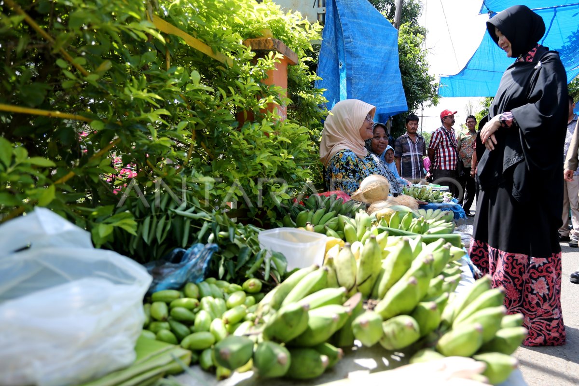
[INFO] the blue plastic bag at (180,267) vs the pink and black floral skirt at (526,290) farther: pink and black floral skirt
